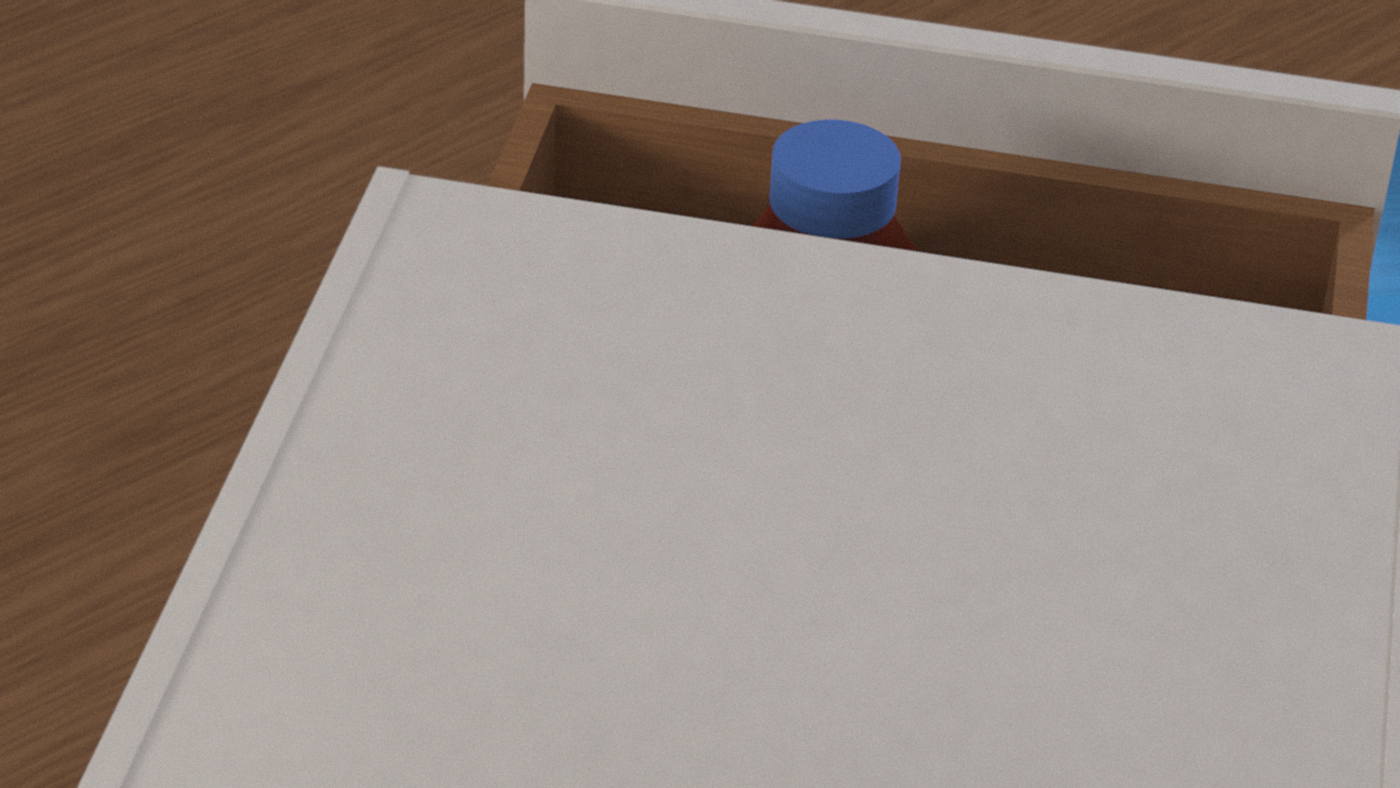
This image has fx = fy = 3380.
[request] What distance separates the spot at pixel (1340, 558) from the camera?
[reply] approximately 0.67 metres
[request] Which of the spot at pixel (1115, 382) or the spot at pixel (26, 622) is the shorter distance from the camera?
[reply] the spot at pixel (1115, 382)
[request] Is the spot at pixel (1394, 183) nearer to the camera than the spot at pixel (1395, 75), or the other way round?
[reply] the spot at pixel (1394, 183)
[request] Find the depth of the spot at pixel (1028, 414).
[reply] approximately 0.70 metres
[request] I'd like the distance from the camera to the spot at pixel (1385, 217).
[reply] approximately 1.28 metres
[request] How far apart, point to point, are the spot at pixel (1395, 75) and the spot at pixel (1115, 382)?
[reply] approximately 2.35 metres
